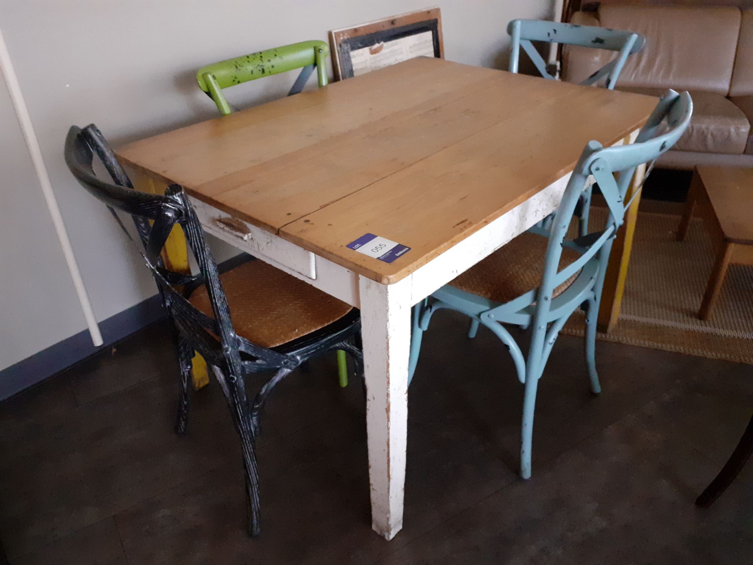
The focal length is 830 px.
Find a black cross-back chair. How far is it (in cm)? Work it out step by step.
Location: (191, 317)
Opposite edges: (77, 127), (257, 534)
Span in the image = √((257 − 77)² + (534 − 127)²) = 445 px
True span ≈ 108.0 cm
Distance from the camera = focal length × true span / span in the image = 830 × 108.0 / 445 = 201.4 cm
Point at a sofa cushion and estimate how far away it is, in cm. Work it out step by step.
Location: (678, 46)
Opposite edges: (600, 25), (734, 55)
Span in the image = √((734 − 600)² + (55 − 25)²) = 137 px
True span ≈ 68.8 cm
Distance from the camera = focal length × true span / span in the image = 830 × 68.8 / 137 = 416.8 cm
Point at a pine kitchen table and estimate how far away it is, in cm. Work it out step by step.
Location: (388, 194)
Opposite edges: (244, 250), (655, 99)
Span in the image = √((655 − 244)² + (250 − 99)²) = 438 px
True span ≈ 108.1 cm
Distance from the camera = focal length × true span / span in the image = 830 × 108.1 / 438 = 204.8 cm
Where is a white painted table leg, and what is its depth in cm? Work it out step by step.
Location: (386, 396)
Opposite edges: (384, 285), (388, 538)
Span in the image = √((388 − 384)² + (538 − 285)²) = 253 px
True span ≈ 57.9 cm
Distance from the camera = focal length × true span / span in the image = 830 × 57.9 / 253 = 189.9 cm
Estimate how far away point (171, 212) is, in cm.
167.4
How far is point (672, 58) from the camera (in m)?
4.15
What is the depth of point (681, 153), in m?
3.80
